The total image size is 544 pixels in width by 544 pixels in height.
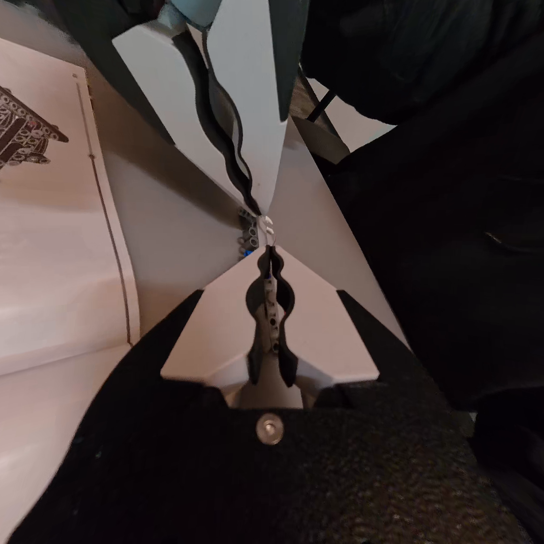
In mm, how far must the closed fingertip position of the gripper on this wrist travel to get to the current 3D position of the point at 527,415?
281

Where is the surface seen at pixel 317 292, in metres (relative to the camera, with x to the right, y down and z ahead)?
(0.019, 0.009, 0.096)

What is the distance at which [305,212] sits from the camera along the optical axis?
0.842 ft

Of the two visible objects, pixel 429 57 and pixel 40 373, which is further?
pixel 429 57

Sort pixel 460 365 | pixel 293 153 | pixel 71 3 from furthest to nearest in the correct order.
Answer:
1. pixel 293 153
2. pixel 460 365
3. pixel 71 3

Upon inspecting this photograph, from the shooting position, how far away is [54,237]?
105mm

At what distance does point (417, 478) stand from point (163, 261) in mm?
143

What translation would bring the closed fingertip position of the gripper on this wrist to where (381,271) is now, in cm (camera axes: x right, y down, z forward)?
(13.7, 1.4, 13.4)

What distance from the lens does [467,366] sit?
0.779 ft

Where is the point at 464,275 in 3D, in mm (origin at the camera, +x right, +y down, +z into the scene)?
(190, 4, 226)

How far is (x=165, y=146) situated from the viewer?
6.95 inches

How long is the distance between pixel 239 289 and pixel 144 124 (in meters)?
0.16

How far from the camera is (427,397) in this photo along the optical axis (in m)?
0.06

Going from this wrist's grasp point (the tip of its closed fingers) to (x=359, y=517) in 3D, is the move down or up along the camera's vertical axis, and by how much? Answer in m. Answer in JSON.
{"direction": "down", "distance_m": 0.056}

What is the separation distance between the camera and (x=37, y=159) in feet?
0.40

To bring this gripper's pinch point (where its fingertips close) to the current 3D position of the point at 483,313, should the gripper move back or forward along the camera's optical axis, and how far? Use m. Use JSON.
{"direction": "forward", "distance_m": 0.066}

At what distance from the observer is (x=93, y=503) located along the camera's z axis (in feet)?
0.13

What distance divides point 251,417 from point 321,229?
23.5 centimetres

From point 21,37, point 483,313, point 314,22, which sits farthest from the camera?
point 483,313

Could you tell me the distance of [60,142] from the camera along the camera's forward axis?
0.432 feet

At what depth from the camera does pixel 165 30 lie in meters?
0.09

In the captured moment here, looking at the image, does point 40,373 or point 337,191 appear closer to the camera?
point 40,373

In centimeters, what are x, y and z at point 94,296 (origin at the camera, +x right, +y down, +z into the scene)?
(-7.9, 1.1, 10.2)

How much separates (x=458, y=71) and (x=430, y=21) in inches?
2.77

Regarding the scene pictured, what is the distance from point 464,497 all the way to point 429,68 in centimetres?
33.4

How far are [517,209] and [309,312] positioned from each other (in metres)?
0.24
